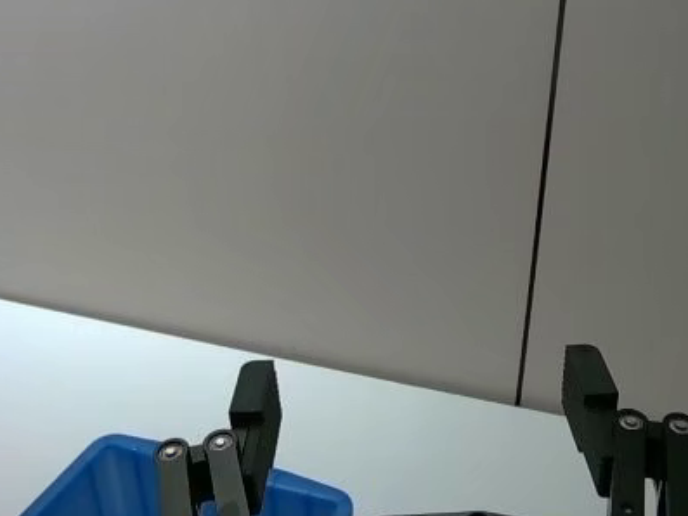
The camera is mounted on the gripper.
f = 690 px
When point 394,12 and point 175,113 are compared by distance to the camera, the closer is point 394,12.
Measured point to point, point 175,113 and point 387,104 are 0.194 meters apart.
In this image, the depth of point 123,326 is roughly 0.712 meters.
